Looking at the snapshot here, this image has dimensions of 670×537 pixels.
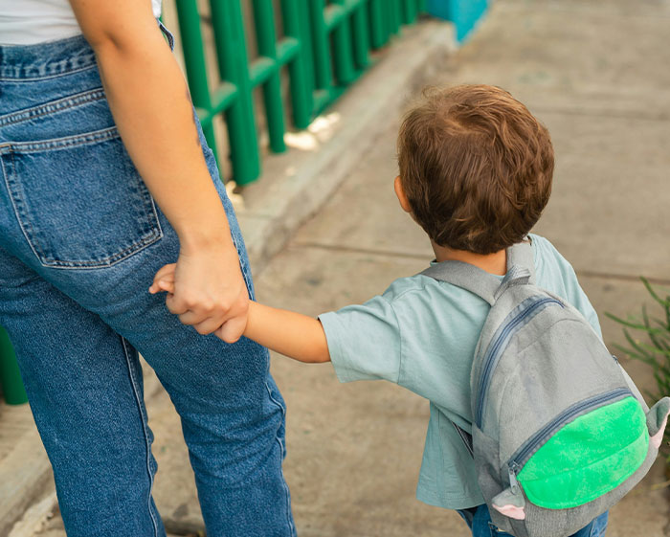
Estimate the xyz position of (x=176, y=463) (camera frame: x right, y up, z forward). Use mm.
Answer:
(-433, -534, 2410)

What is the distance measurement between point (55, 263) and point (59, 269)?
0.01 metres

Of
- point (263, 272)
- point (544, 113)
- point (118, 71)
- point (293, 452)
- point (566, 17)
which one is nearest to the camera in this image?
point (118, 71)

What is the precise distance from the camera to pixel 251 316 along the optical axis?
1361 mm

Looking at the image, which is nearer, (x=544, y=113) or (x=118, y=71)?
(x=118, y=71)

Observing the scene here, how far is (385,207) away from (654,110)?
1739mm

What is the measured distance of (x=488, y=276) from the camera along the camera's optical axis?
55.7 inches

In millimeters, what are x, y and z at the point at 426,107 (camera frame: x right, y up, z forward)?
(144, 253, 1389)

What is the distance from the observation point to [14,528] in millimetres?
2148

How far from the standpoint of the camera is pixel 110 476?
5.08 feet

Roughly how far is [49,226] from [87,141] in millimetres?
132

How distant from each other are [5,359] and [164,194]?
4.66 feet

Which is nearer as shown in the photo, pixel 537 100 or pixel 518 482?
pixel 518 482

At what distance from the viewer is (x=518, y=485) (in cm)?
133

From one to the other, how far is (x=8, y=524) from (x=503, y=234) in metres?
1.46

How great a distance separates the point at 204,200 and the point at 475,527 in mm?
794

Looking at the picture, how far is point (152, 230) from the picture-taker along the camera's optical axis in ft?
4.22

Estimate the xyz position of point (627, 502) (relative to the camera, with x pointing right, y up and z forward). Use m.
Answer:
(0.73, -0.58, 2.20)

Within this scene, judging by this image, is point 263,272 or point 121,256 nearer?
point 121,256

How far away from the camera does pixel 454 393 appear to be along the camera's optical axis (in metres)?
1.42

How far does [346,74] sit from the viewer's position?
4.56 meters

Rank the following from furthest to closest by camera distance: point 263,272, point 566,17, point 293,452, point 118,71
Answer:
point 566,17, point 263,272, point 293,452, point 118,71

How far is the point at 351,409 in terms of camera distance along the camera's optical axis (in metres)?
2.61
